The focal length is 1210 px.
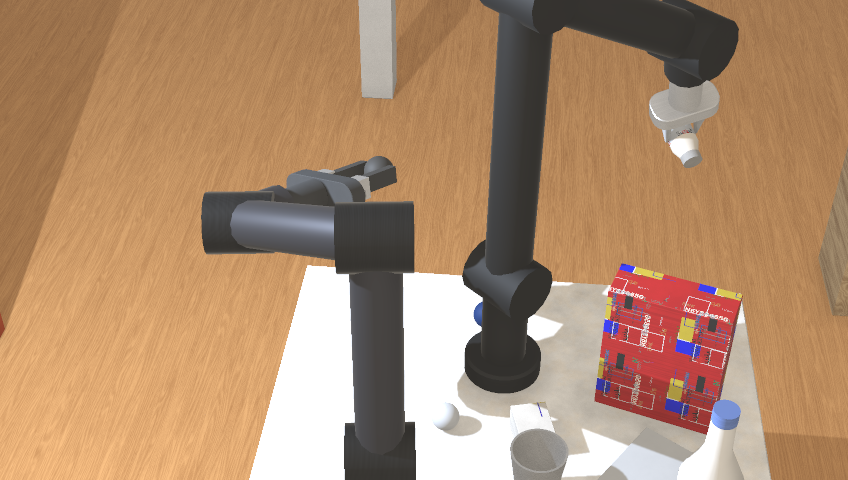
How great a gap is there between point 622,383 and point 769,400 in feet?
3.647

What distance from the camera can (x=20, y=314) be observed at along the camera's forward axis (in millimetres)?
2927

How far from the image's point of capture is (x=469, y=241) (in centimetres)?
315.1

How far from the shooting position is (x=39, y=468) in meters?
2.551

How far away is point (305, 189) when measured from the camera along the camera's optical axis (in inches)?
63.09

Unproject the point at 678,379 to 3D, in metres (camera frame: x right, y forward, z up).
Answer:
(0.351, 1.676, -0.193)

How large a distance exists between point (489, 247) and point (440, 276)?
339 millimetres

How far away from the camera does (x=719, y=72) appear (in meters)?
1.643

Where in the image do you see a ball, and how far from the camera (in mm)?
(445, 416), 1697 mm

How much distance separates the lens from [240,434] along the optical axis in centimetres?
262.6

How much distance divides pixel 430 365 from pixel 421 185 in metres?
1.556

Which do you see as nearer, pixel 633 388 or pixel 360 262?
pixel 360 262

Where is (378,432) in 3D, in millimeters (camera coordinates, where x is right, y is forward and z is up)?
(-54, 1439, -228)

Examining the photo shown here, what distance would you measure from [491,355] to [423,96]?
2033 millimetres

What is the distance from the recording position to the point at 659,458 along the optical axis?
65.03 inches

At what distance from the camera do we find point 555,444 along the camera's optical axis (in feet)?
5.272

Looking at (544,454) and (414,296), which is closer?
(544,454)

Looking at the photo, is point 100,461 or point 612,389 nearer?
point 612,389
